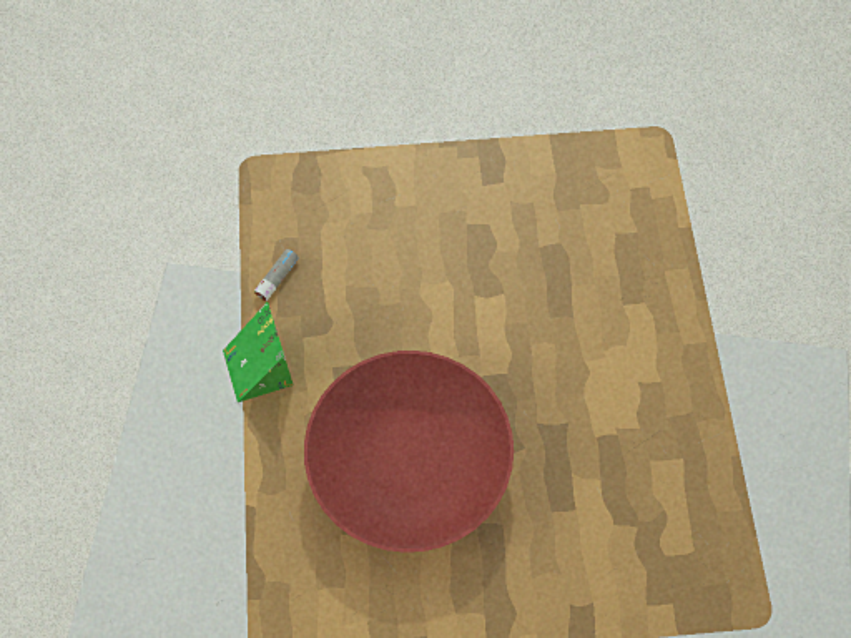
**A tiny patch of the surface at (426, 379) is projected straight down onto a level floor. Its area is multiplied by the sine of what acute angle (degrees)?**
43

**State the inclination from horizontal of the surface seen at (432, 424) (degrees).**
4

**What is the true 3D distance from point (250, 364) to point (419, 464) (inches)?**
7

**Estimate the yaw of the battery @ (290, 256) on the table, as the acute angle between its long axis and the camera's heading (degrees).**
31

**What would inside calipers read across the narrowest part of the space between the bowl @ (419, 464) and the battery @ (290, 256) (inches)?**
5

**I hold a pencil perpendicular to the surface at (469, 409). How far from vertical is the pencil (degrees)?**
43

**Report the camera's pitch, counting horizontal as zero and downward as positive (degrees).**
66

